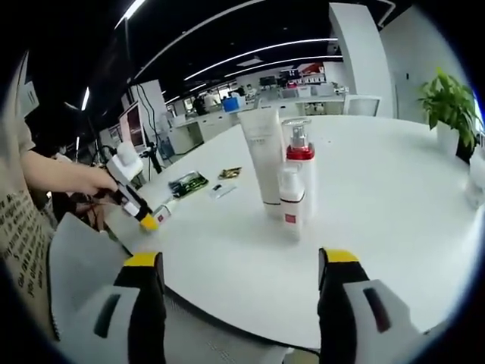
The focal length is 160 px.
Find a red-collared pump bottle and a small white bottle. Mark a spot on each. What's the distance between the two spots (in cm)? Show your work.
Red-collared pump bottle: at (300, 149), depth ≈ 19.5 cm
Small white bottle: at (292, 186), depth ≈ 18.2 cm
Difference across the image ≈ 5.0 cm
Depth difference = 19.5 - 18.2 = 1.3 cm
Distance = √(difference across the image² + depth difference²) = √(5.0² + 1.3²) = 5.2 cm
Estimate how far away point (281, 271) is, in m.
0.189
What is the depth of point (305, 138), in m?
0.190
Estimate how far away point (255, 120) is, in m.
0.213
